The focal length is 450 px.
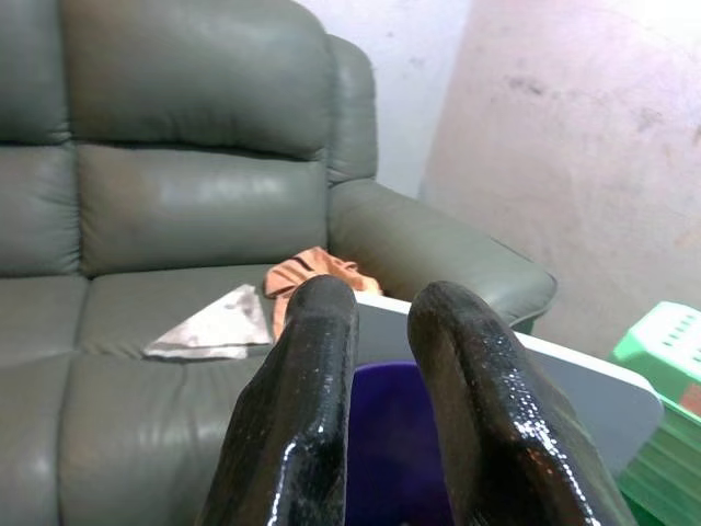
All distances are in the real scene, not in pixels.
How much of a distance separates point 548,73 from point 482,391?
1.321 metres

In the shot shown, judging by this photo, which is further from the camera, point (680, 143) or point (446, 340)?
point (680, 143)

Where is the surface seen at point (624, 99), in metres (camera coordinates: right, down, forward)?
(0.611, -0.368, 1.003)

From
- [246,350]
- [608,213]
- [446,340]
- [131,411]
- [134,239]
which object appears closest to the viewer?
[446,340]

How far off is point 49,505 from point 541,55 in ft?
4.500

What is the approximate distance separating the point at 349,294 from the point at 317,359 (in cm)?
3.2

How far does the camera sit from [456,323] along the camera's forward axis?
7.7 cm

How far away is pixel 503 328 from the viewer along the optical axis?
7.6 cm

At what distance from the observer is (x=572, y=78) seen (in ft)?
3.659

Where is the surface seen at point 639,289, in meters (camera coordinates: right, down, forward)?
(0.631, 0.063, 0.984)

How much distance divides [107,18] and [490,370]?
1.028 meters

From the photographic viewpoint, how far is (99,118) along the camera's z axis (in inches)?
34.01

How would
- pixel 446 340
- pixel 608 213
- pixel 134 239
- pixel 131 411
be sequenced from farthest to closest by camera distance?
pixel 608 213, pixel 134 239, pixel 131 411, pixel 446 340

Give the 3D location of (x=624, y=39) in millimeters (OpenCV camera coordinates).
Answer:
(610, -501, 1003)

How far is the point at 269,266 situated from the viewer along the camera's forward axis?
38.39 inches

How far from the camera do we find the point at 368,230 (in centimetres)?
99.4

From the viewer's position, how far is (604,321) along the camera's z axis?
1056mm

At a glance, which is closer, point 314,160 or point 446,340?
point 446,340

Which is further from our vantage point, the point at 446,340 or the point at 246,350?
the point at 246,350

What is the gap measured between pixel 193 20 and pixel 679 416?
1.078 m

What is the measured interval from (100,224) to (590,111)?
113.0 centimetres

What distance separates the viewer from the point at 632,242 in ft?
3.263

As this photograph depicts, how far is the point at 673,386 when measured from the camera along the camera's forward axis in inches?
24.83
